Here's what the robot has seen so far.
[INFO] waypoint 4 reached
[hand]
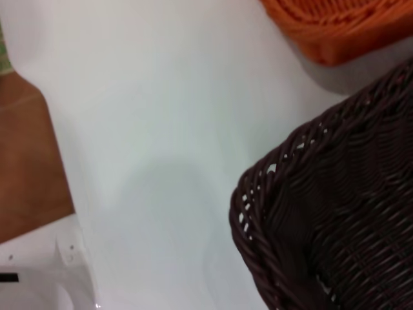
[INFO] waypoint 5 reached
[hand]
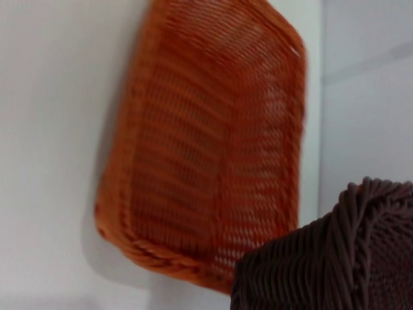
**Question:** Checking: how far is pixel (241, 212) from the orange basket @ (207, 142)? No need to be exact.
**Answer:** approx 9cm

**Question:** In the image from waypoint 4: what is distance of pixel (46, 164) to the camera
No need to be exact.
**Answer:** Approximately 36cm.

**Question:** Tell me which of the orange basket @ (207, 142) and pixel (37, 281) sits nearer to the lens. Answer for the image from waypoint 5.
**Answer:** Pixel (37, 281), by the look of it.

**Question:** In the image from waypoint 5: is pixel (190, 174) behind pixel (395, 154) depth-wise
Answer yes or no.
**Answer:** No

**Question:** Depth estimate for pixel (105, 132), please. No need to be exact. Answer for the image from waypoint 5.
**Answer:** It's roughly 37cm from the lens.

